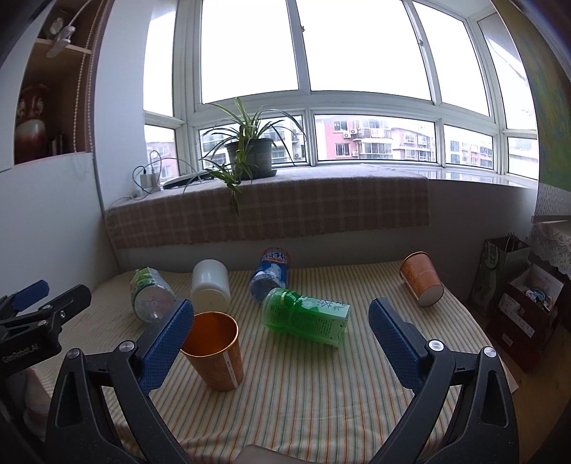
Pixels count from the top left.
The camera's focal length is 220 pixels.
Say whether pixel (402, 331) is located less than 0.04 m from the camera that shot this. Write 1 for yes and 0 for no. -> 0
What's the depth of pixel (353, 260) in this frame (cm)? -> Roughly 51.4 cm.
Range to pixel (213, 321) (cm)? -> Roughly 23.4 cm from the viewpoint.
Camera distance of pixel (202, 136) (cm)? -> Estimated at 112.4 cm.
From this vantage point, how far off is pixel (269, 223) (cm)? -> About 49.7 cm.
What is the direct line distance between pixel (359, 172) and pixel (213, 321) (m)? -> Straight line: 0.483 m.
